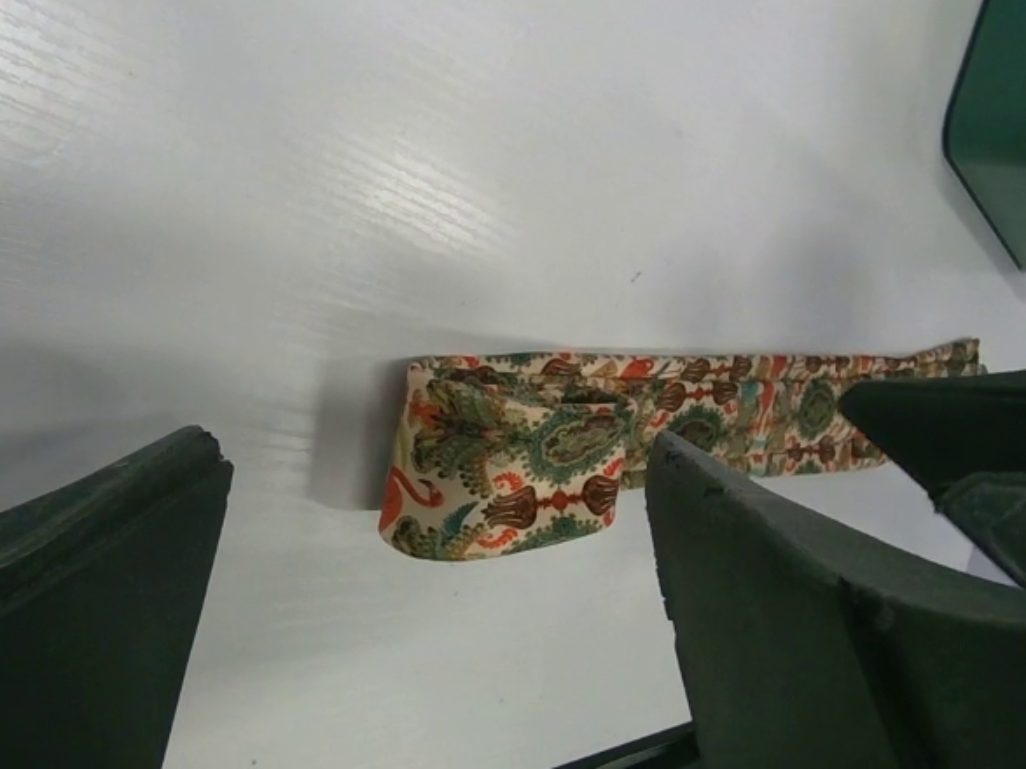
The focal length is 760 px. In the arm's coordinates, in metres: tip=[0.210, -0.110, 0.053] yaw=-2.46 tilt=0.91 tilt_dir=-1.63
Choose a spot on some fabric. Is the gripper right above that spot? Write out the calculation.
Fabric: pixel (530, 427)
Going straight down, the gripper lands at: (309, 386)
Offset right in the picture ≈ 0.041 m
Offset up in the picture ≈ -0.010 m
Picture right, in the arm's axes = (cos(yaw), sin(yaw)) = (cos(-2.46), sin(-2.46)) = (-0.777, -0.630)
Picture up, in the arm's axes = (-sin(yaw), cos(yaw)) = (0.630, -0.777)
Move = offset right × picture right + offset up × picture up = 0.041 × (-0.777, -0.630) + (-0.010) × (0.630, -0.777) = (-0.038, -0.018) m
Goal = tip + move = (0.210, -0.110) + (-0.038, -0.018) = (0.172, -0.128) m
Distance to move = √((-0.038)² + (-0.018)²) = 0.042 m
Lined up (within 0.02 m)? 0.042 ≥ 0.02, so no
